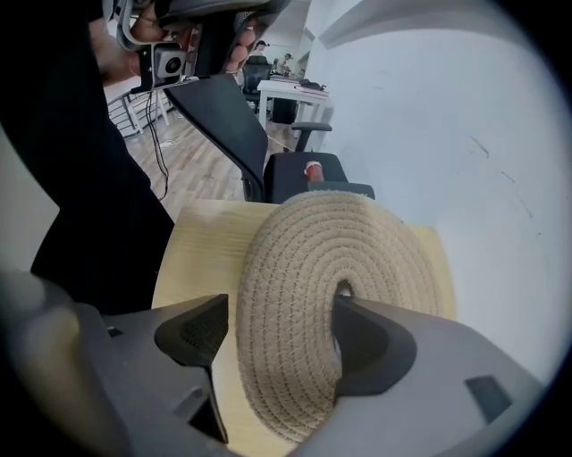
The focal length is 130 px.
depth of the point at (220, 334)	2.9 in.
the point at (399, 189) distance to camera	16.5 in.
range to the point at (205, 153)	50.8 in.
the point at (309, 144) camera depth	60.5 in.
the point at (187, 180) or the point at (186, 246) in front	The point at (186, 246).
